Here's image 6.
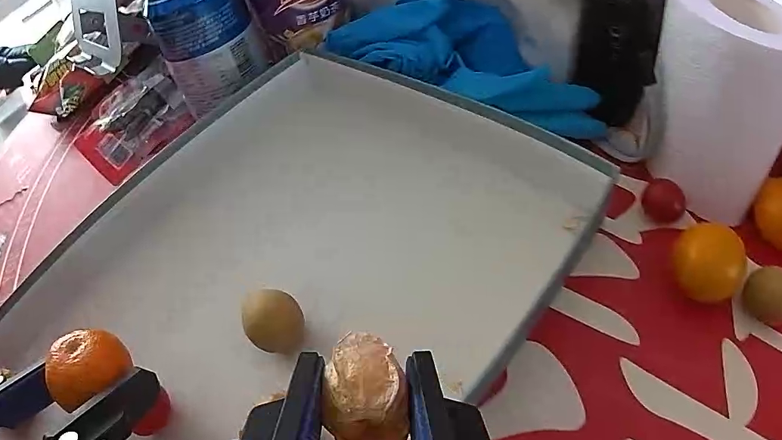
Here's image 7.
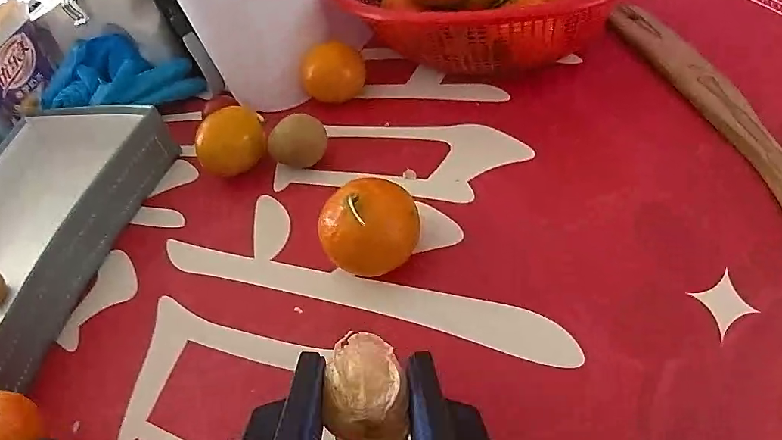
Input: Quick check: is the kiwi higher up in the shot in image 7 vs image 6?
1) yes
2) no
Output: 1)
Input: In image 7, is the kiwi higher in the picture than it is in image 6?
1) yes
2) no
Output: 1)
